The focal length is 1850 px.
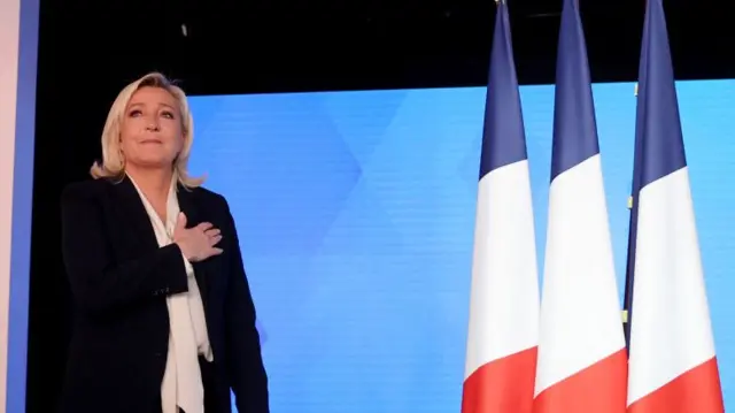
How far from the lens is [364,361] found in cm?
653

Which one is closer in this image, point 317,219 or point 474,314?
point 474,314

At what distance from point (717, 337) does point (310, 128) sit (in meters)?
1.67

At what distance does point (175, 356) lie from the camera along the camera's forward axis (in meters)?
4.23

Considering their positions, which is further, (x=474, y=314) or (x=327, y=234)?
(x=327, y=234)

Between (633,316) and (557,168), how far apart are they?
1.55ft

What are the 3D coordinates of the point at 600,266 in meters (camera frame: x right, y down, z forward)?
(0.57, 0.15, 4.49)

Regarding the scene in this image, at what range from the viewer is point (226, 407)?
443 cm

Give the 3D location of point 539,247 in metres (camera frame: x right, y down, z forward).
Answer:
(0.60, 0.14, 6.43)

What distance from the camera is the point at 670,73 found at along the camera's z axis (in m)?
4.73

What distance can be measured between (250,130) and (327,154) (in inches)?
12.4

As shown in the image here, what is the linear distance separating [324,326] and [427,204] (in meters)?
0.57

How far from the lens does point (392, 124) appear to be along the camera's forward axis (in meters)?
6.70

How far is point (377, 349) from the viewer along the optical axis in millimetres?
6527

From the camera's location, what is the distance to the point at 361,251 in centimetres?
664

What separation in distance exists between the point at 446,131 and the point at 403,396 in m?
0.96

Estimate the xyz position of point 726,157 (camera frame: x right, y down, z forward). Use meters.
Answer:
(1.22, -0.17, 6.29)

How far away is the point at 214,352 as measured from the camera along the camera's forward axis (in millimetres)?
4336

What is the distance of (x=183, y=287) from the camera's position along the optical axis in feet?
13.8

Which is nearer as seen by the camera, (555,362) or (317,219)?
(555,362)

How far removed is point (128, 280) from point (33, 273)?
7.39ft
